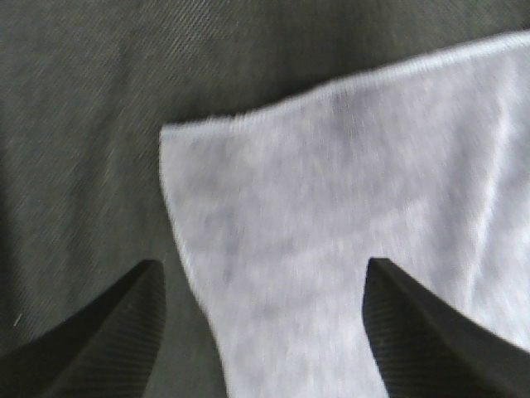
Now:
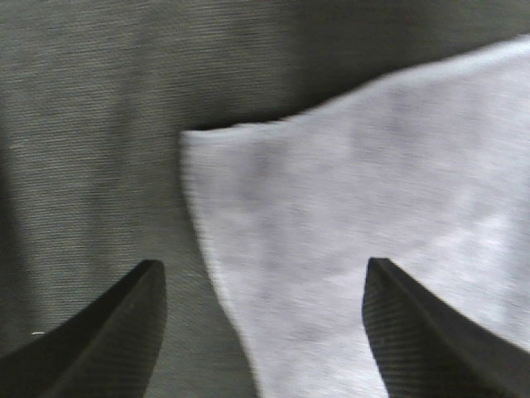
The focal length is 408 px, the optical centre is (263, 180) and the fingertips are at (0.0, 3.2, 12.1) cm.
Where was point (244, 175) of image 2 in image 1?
[211, 166]
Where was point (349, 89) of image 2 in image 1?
[299, 91]
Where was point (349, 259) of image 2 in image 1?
[298, 242]
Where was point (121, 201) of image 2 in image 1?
[102, 193]
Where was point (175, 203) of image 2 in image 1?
[152, 193]
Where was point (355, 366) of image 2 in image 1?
[306, 340]
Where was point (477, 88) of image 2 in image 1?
[400, 93]
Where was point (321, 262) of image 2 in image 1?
[275, 245]
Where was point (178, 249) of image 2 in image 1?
[152, 236]
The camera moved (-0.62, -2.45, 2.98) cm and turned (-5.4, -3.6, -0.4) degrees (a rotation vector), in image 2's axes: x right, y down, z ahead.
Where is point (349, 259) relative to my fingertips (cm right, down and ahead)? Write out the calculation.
In image 1: (298, 242)
Lens distortion: small
Without the rotation = (298, 242) rotated by (5.4, 3.6, 0.4) degrees = (323, 204)
Parallax in y = 204 - 259 = -55 px
Pixels from centre = 204 - 180 = 24 px
Depth = (focal length × move down - pixels from centre × move ahead) / parallax = (408 × (-2.45) - 24 × 2.98) / (-55) = (-999.6 - 71.52) / (-55) = -1071.12 / (-55) = 19.5 cm
Right of the camera = (x - centre x) × depth / focal length = (349 - 263) × 19.5 / 408 = 4.1 cm
Down from the camera = (y - centre y) × depth / focal length = (259 - 180) × 19.5 / 408 = 3.8 cm
Offset = (right, down, depth) - fingertips = (4.1, 3.8, 19.5) - (0.0, 3.2, 12.1) = (4.1, 0.6, 7.4) cm
Between the fingers? no
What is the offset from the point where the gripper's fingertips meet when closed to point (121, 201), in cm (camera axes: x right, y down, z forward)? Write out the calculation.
In image 1: (102, 193)
Lens distortion: small
Without the rotation = (102, 193) rotated by (5.4, 3.6, 0.4) degrees = (131, 154)
Parallax in y = 154 - 201 = -47 px
Pixels from centre = 154 - 180 = -26 px
Depth = (focal length × move down - pixels from centre × move ahead) / parallax = (408 × (-2.45) - (-26) × 2.98) / (-47) = (-999.6 - (-77.48)) / (-47) = -922.12 / (-47) = 19.6 cm
Right of the camera = (x - centre x) × depth / focal length = (121 - 263) × 19.6 / 408 = -6.8 cm
Down from the camera = (y - centre y) × depth / focal length = (201 - 180) × 19.6 / 408 = 1.0 cm
Offset = (right, down, depth) - fingertips = (-6.8, 1.0, 19.6) - (0.0, 3.2, 12.1) = (-6.8, -2.2, 7.5) cm
Between the fingers? no
